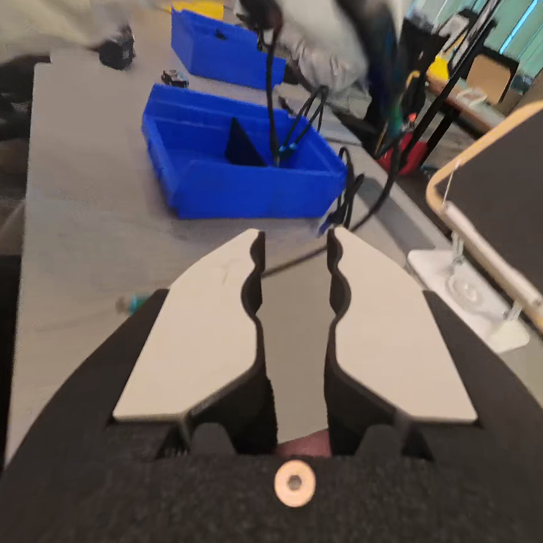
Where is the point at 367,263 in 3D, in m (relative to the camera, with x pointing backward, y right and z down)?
(-0.102, 0.031, -0.003)

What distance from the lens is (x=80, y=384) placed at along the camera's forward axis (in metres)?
0.072

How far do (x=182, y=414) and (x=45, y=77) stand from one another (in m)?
0.769

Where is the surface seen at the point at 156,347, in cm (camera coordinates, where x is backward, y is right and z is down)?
(-7.9, -2.6, 1.7)

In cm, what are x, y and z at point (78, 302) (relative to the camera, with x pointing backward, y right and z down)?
(-35.1, -19.2, 3.0)

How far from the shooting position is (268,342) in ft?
1.279

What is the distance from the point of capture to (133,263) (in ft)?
1.325

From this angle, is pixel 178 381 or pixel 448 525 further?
pixel 178 381

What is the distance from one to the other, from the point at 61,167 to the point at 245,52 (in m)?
0.657

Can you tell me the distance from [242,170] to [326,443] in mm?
338

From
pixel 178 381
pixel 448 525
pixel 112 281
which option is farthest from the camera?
pixel 112 281

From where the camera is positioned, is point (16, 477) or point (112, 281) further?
point (112, 281)

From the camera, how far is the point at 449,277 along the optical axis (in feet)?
1.996

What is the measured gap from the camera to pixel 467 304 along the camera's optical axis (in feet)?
1.831

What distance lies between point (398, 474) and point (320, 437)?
32.0 centimetres

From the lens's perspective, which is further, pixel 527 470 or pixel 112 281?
pixel 112 281

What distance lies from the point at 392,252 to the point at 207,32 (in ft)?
2.974

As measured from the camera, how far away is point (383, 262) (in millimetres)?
102

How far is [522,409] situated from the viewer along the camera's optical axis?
61mm

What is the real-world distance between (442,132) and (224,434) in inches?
129.38

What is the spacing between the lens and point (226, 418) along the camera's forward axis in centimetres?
7.1

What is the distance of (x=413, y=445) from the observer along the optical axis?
62 millimetres

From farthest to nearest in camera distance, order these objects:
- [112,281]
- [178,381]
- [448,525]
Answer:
[112,281] → [178,381] → [448,525]
